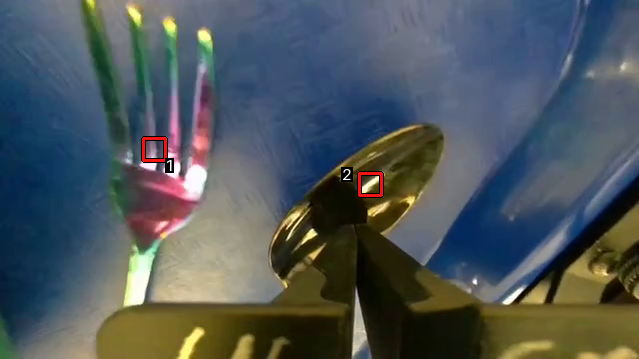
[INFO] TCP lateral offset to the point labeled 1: Left: 55 mm.
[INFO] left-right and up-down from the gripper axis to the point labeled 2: Right: 5 mm, then up: 19 mm.
